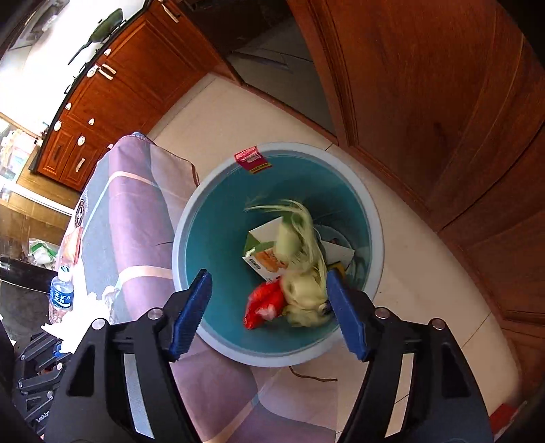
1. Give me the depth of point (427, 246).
0.458 m
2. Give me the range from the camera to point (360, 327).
0.065 m
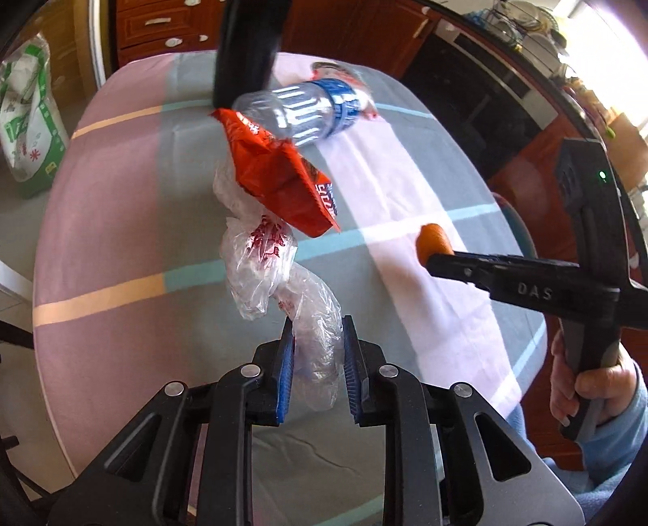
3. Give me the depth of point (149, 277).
0.141 m
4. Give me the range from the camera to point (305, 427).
0.134 m
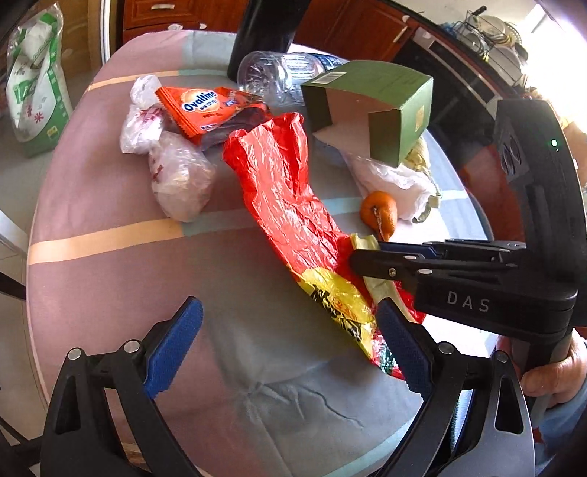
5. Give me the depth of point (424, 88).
0.146 m
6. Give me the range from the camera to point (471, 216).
0.307 m
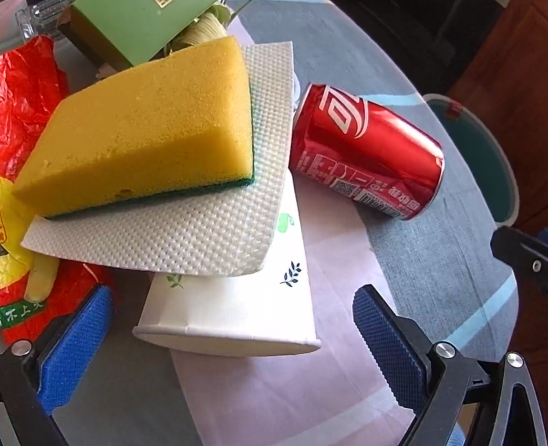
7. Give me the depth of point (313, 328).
0.098 m
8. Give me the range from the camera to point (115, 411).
0.109 m
